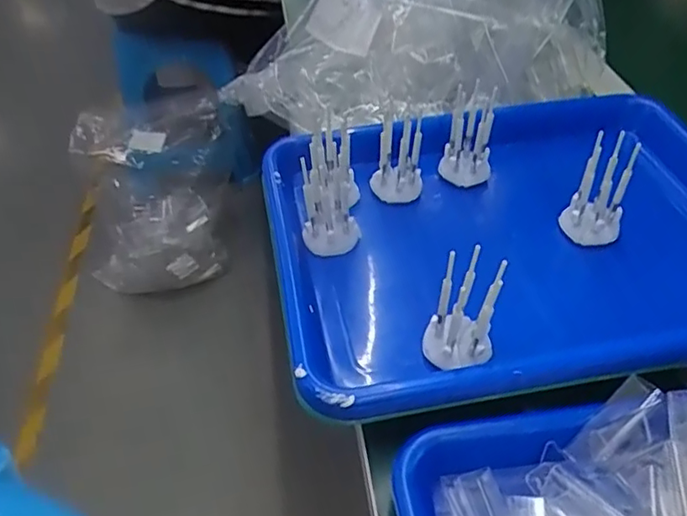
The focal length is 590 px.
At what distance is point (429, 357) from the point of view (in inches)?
13.73

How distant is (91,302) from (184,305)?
0.240 m

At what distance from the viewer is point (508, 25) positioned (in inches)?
19.21

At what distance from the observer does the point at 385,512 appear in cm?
30.8

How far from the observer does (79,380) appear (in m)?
1.415

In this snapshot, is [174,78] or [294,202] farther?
[174,78]

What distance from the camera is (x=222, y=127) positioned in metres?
1.294

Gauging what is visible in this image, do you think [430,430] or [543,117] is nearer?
[430,430]

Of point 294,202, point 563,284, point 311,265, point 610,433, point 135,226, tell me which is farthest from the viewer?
point 135,226

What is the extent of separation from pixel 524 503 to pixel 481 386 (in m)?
0.068

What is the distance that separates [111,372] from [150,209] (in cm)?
39.8

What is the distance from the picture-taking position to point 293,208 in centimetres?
44.5

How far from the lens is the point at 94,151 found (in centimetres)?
129.5

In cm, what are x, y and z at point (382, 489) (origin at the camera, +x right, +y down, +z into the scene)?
(2.0, 12.2, 31.3)

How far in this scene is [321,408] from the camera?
0.315m

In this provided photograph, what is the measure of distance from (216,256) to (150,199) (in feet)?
0.668

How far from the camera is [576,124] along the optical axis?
0.504 metres

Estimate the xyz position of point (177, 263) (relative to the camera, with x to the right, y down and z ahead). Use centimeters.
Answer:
(-38.1, 1.3, 136.0)

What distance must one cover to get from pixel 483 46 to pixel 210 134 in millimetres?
928

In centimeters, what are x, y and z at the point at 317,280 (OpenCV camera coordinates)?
(-1.7, 1.5, 38.9)

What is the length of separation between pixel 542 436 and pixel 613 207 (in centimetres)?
17.7

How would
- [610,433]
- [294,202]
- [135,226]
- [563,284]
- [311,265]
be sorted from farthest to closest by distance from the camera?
[135,226] > [563,284] > [294,202] > [311,265] > [610,433]

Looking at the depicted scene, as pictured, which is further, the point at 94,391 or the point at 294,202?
the point at 94,391
